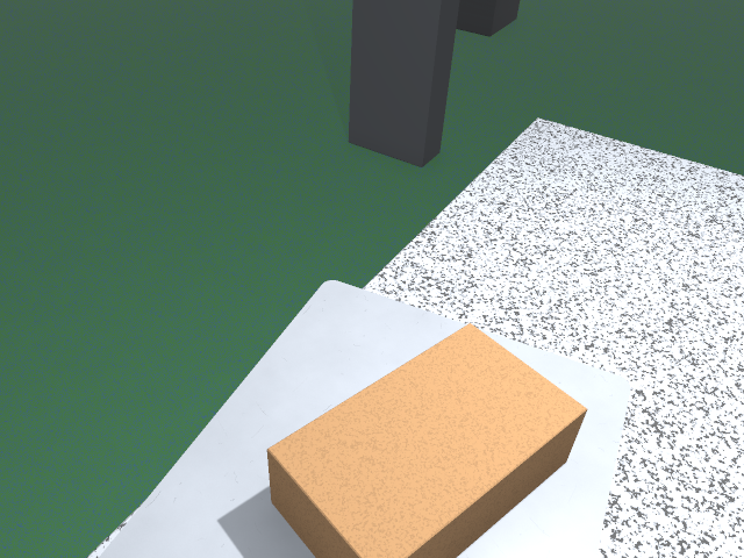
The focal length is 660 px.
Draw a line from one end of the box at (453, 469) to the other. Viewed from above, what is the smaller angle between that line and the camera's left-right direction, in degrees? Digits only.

41

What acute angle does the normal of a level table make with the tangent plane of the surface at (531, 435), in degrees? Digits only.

90

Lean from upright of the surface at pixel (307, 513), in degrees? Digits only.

0

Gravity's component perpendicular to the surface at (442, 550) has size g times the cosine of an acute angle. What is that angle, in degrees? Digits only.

90

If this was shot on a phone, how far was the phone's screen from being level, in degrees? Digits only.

50

